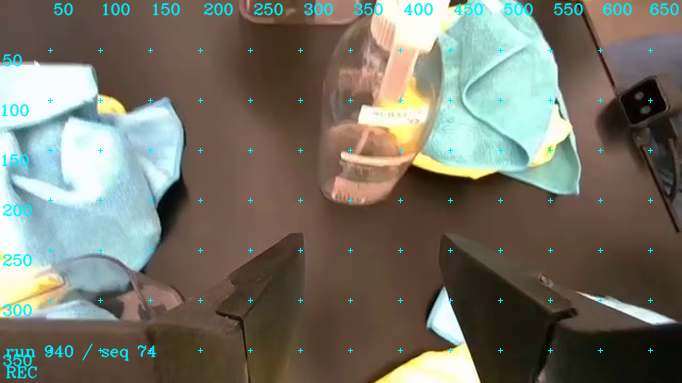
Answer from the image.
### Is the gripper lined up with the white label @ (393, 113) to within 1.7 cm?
no

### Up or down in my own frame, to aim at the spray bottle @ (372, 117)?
up

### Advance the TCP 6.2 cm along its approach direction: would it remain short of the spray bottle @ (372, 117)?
yes

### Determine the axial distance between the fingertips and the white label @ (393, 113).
9.6 cm

